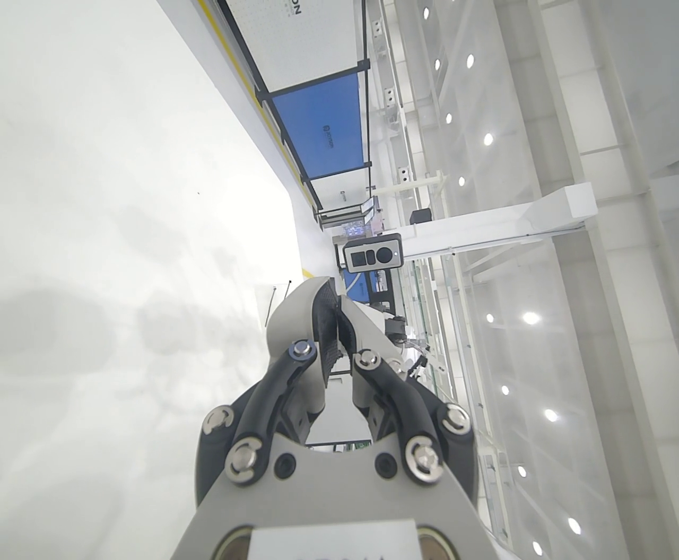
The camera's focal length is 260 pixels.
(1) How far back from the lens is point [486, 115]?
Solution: 336.8 centimeters
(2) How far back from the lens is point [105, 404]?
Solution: 16.7 centimeters
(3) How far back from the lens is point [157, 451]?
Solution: 20.0 centimeters
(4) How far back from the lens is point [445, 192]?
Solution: 440.1 centimeters
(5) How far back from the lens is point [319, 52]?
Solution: 171.9 centimeters
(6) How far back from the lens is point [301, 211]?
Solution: 286.6 centimeters
